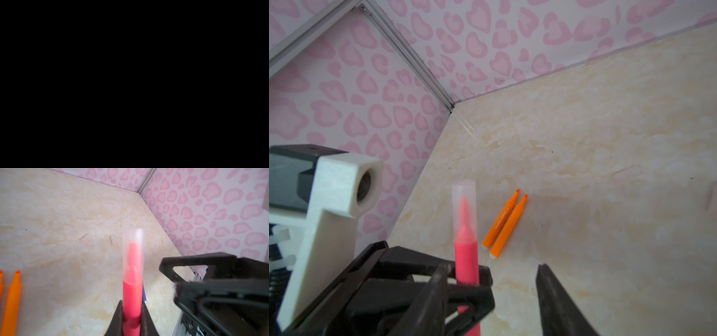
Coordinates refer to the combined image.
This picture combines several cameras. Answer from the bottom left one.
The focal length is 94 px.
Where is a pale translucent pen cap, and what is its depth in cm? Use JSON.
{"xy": [133, 249], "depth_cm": 6.1}
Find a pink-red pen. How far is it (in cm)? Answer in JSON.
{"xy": [132, 299], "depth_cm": 6.8}
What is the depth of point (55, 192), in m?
0.325
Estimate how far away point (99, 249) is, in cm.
31.5
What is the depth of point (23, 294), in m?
0.178
